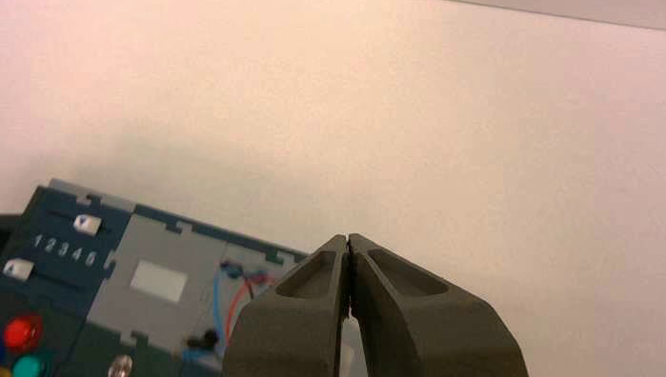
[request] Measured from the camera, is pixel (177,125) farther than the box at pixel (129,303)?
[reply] Yes.
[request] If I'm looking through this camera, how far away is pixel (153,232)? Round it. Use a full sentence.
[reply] The distance between the lens and pixel (153,232) is 36 centimeters.
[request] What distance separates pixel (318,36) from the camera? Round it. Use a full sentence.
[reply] The camera is separated from pixel (318,36) by 52 centimeters.
